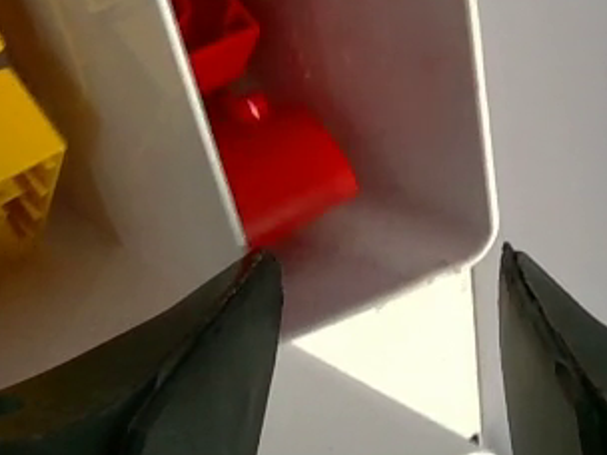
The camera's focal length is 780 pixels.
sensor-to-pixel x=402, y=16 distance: 14.9 cm
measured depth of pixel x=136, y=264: 18.8 cm
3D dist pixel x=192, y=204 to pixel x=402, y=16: 5.4 cm
